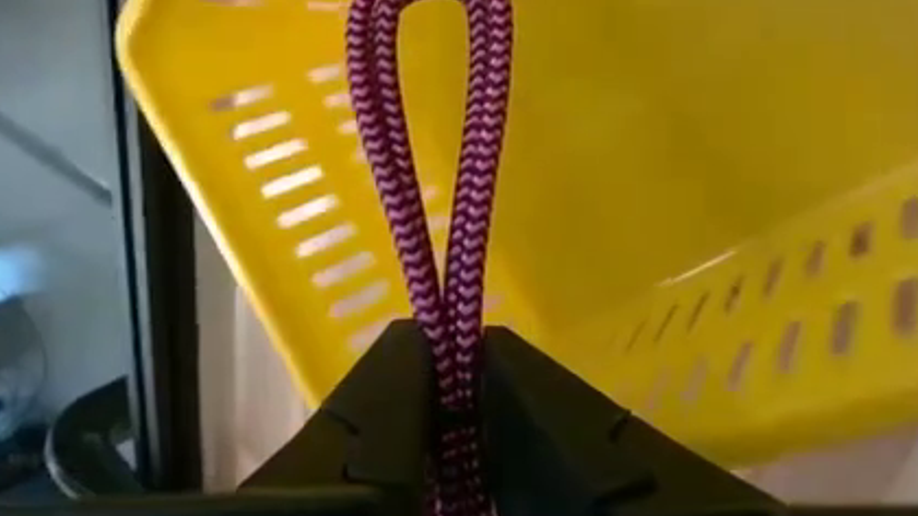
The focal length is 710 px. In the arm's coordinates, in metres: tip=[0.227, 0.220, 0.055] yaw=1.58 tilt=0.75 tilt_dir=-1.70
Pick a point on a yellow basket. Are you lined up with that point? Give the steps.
Yellow basket: pixel (742, 92)
Going straight down, the gripper lands at: (619, 276)
Gap right in the picture ≈ 0.020 m
Gap up in the picture ≈ 0.039 m
Picture right, in the arm's axes = (cos(yaw), sin(yaw)) = (cos(1.58), sin(1.58)) = (-0.009, 1.000)
Picture up, in the arm's axes = (-sin(yaw), cos(yaw)) = (-1.000, -0.009)
Move = gap right * picture right + gap up * picture up = 0.020 * (-0.009, 1.000) + 0.039 * (-1.000, -0.009) = (-0.039, 0.020) m
Goal = tip + move = (0.227, 0.220) + (-0.039, 0.020) = (0.188, 0.240) m
Distance to move = sqrt((-0.039)^2 + 0.020^2) = 0.044 m
Lined up (within 0.02 m)? 0.044 >= 0.02, so no
